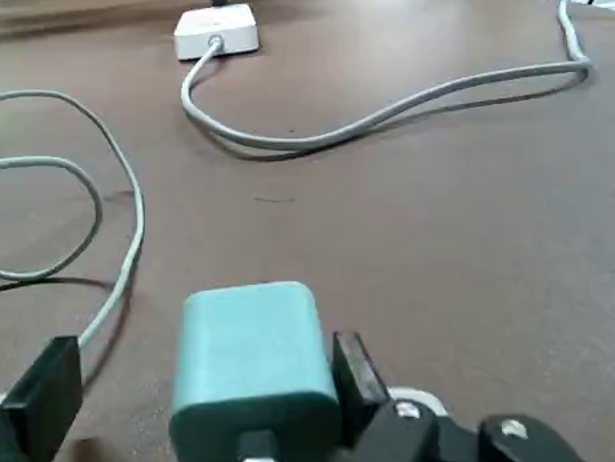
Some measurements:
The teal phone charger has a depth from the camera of 130 mm.
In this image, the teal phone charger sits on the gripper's right.
